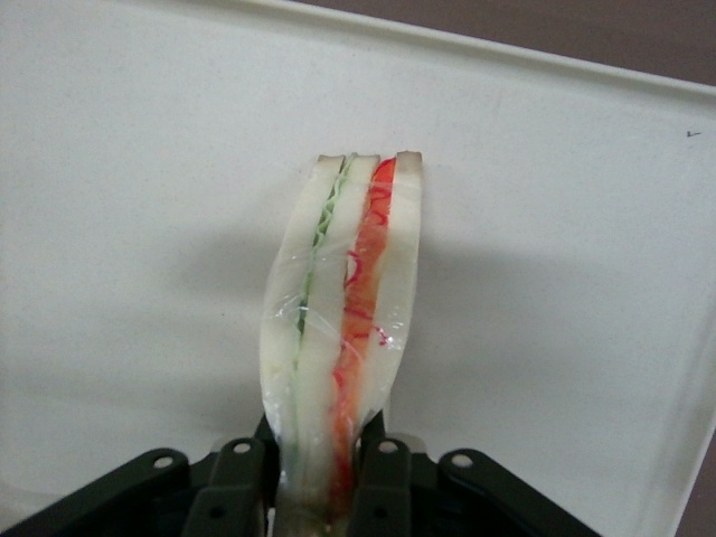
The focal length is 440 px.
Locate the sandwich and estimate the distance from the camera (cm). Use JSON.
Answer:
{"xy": [341, 324], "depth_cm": 13.2}

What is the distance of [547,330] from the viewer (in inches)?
8.41

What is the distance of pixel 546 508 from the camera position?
0.092 meters

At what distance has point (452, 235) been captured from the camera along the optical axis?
201mm

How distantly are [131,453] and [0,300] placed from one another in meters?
0.096

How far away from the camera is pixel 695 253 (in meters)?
0.209

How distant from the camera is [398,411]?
219 millimetres

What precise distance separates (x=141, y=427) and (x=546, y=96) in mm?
249

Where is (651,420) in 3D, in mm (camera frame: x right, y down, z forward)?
(154, 77, 229)

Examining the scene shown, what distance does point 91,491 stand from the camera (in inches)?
3.89

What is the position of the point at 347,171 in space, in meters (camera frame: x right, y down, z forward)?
(-0.006, -0.042, 0.178)

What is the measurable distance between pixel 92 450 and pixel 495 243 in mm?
224

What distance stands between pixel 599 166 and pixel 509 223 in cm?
4.8

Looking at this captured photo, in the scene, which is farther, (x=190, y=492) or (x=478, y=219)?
(x=478, y=219)

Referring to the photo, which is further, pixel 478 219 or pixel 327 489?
pixel 478 219

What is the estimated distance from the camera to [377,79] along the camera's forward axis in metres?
0.186

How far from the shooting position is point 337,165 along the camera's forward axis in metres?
0.185

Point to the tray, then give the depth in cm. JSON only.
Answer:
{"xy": [134, 224], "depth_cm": 19.4}

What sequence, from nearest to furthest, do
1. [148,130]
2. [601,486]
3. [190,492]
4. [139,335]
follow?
1. [190,492]
2. [148,130]
3. [139,335]
4. [601,486]
